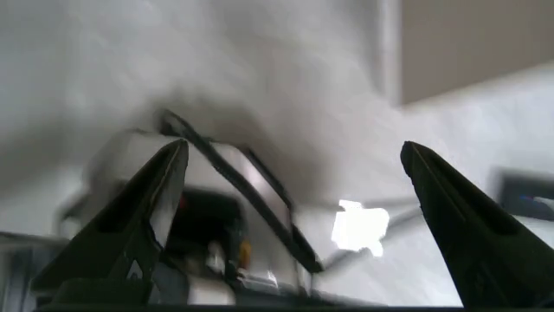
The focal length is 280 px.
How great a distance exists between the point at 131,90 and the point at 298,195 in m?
0.56

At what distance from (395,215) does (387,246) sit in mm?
88

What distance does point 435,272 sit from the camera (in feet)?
2.42

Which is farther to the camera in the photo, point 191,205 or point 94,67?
point 94,67

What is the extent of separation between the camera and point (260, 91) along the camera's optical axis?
764mm

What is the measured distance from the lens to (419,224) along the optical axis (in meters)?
0.73

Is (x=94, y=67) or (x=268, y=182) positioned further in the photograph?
(x=94, y=67)

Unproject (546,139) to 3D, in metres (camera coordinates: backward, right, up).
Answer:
(-0.676, 0.658, 0.038)

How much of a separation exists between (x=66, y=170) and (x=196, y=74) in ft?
1.62

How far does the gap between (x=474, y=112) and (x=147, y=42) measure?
891mm

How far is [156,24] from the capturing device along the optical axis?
2.596 feet

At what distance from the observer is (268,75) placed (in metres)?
0.76

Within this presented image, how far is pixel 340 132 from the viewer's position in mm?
745

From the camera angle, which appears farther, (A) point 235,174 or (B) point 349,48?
(B) point 349,48

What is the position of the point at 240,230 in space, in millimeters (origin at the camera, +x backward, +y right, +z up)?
(-563, -70, -150)

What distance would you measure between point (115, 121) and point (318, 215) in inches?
25.43

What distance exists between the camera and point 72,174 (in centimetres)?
85.9

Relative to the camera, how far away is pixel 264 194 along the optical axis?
1.740ft

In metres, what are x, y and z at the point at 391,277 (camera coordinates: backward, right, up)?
(-0.755, 0.314, -0.331)

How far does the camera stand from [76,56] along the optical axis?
2.675ft

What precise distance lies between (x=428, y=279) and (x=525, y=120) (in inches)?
18.40
